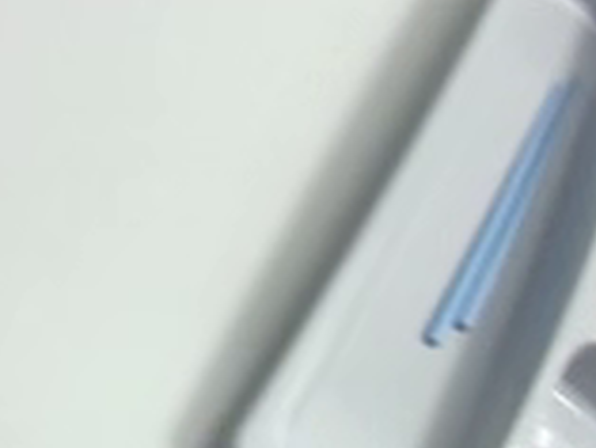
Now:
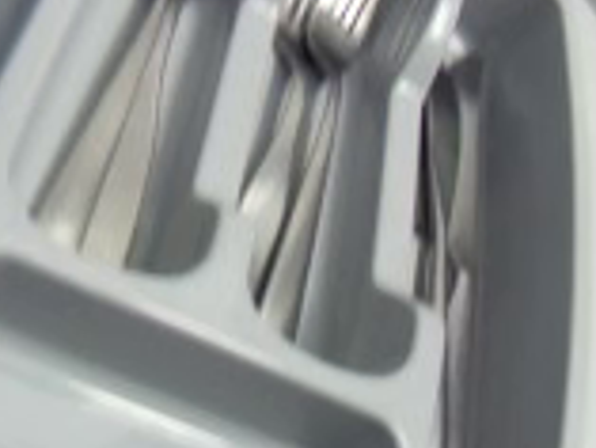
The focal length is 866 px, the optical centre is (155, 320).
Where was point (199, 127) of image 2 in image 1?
out of view
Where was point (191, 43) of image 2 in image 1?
out of view
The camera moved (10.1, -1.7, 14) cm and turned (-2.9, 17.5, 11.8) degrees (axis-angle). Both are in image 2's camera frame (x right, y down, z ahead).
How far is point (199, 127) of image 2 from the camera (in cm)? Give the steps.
Same point in image 1: out of view, so can't triangulate
Depth ~ 26.5 cm
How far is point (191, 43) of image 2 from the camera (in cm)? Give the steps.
Same point in image 1: out of view, so can't triangulate
Depth ~ 29.7 cm
